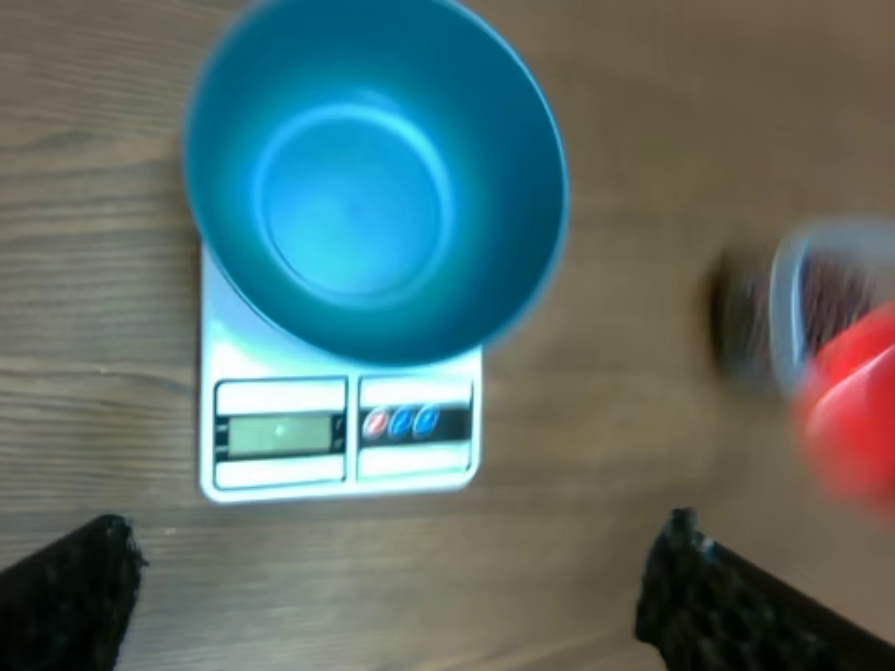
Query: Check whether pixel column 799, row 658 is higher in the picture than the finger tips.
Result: no
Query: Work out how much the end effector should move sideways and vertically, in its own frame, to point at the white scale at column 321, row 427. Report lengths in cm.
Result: left 4.1; down 10.9
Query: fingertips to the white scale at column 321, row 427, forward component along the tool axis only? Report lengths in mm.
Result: 191
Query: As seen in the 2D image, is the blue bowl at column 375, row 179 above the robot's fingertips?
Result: yes
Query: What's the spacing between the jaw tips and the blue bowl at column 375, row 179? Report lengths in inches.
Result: 9.8
